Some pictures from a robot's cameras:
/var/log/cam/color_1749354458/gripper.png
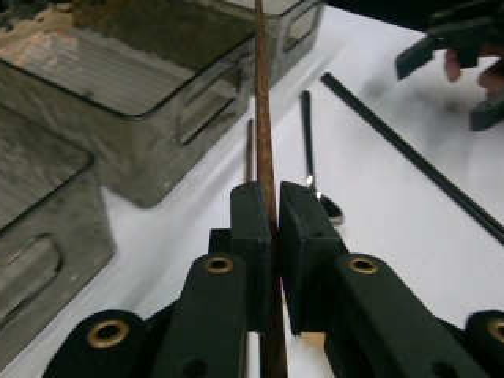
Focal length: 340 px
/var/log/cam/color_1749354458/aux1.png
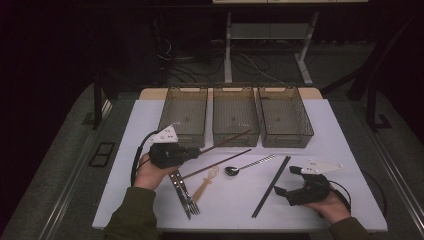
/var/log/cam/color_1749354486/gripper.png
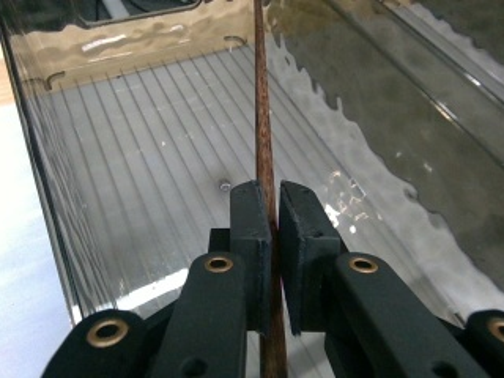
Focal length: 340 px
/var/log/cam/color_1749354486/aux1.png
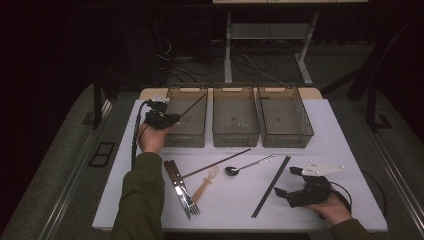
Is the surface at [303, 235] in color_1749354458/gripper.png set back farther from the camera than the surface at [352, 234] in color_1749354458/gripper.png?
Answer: No
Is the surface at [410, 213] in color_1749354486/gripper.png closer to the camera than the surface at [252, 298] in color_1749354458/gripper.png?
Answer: No
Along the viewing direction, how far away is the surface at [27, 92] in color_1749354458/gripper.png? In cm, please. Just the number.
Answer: 19.8
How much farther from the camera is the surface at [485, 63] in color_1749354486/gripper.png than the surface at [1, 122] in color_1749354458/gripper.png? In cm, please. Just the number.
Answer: 11.7
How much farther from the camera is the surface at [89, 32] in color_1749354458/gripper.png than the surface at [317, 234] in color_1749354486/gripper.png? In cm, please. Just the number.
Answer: 28.8
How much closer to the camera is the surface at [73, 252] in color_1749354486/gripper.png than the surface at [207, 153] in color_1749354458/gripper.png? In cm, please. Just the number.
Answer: 17.0
